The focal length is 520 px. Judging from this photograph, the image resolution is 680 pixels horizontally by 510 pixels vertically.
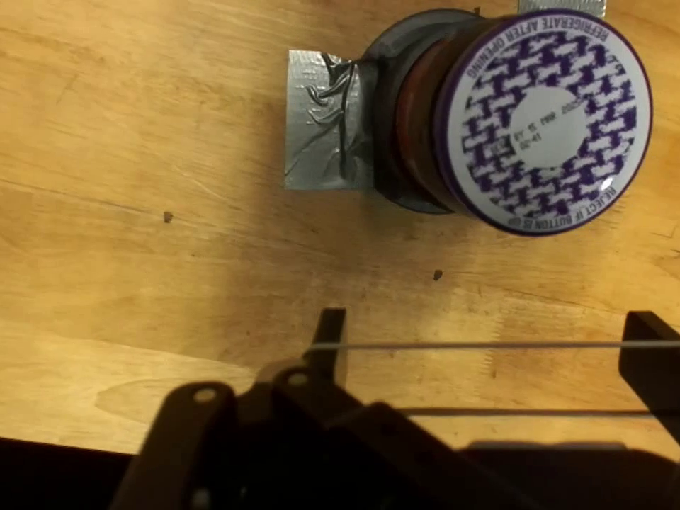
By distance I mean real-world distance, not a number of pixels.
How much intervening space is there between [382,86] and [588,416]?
9.73 inches

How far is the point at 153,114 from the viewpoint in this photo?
0.274 metres

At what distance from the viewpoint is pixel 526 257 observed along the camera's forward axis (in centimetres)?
30.2

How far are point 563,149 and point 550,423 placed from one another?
24.1 cm

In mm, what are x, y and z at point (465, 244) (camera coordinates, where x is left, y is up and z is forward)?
(-73, 6, 299)

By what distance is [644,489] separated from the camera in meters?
0.081

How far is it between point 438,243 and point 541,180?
0.479 ft

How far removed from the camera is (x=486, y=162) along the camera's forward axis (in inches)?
5.93

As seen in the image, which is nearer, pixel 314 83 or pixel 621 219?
pixel 314 83

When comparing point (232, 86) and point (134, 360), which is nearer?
point (232, 86)

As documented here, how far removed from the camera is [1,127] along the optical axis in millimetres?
275

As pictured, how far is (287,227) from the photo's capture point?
0.960 feet

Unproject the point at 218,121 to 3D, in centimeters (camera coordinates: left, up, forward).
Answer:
(6.2, 6.9, 27.6)

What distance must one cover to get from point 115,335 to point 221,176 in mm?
110

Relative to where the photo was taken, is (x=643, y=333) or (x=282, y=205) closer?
(x=643, y=333)

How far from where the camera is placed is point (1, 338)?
0.305 metres

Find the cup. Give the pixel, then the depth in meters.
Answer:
[545,121], 0.148 meters

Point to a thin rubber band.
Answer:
[484,346]

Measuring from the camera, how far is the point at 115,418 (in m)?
0.320
